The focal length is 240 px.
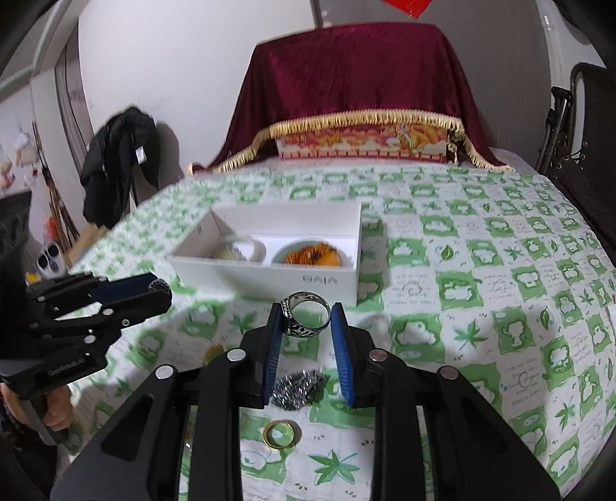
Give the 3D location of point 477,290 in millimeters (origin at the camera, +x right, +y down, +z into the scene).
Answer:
(156, 35, 172)

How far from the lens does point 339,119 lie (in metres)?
0.438

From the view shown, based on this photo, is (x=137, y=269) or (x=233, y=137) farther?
(x=233, y=137)

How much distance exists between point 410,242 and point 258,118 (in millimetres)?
477

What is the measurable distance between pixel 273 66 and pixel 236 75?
372 mm

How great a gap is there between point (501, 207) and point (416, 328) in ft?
0.866

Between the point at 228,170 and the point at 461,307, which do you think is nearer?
the point at 461,307

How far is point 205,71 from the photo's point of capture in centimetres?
64.7

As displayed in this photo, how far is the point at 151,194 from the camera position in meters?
1.023

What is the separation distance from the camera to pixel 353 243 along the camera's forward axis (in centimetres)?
25.1

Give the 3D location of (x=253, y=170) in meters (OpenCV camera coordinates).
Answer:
(-0.123, -0.189, 0.521)

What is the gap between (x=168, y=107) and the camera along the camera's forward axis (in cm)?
77.8

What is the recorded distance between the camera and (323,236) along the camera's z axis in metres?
0.264

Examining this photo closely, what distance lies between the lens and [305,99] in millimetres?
432

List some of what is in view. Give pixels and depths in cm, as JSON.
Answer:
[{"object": "white box", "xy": [269, 273], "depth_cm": 18.6}, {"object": "black jacket", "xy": [115, 165], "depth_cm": 72.9}]

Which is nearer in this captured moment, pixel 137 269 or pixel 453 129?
pixel 137 269

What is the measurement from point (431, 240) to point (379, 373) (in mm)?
203

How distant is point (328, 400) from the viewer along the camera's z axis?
134mm
